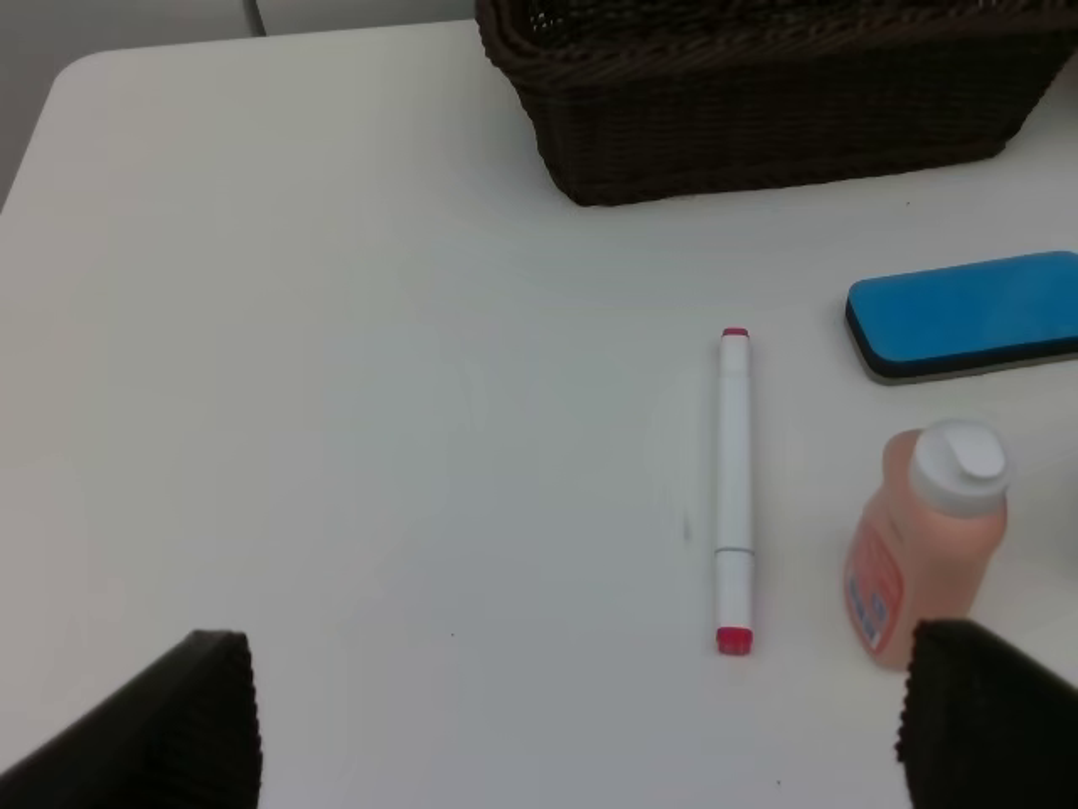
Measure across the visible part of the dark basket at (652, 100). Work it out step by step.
Physical size ≈ 24.8 cm
Opposite edges: (522, 102), (1036, 102)
Size in the image = 1036 − 522 = 514 px
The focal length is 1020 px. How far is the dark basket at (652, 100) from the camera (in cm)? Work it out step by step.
Distance = focal length × physical size / size in the image = 1020 × 24.8 / 514 = 49.2 cm
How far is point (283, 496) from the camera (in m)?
0.431
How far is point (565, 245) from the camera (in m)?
0.516
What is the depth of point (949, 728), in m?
0.109
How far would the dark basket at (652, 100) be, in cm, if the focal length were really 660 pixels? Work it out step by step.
Distance = focal length × physical size / size in the image = 660 × 24.8 / 514 = 31.8 cm
